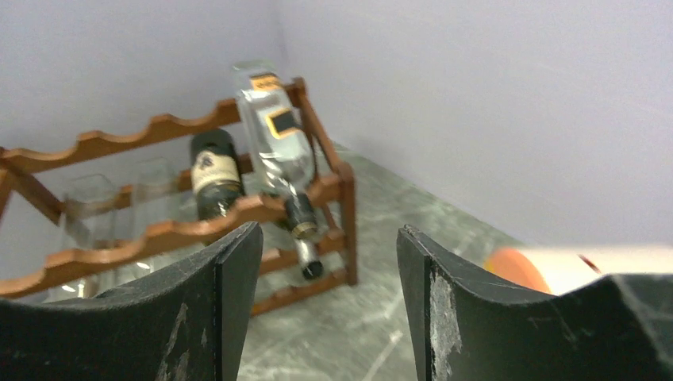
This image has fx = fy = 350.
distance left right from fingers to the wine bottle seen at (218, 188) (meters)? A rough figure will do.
0.17 m left
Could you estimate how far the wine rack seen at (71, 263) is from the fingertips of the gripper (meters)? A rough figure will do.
~0.33 m
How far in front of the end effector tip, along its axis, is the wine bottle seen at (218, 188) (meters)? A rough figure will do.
~0.23 m
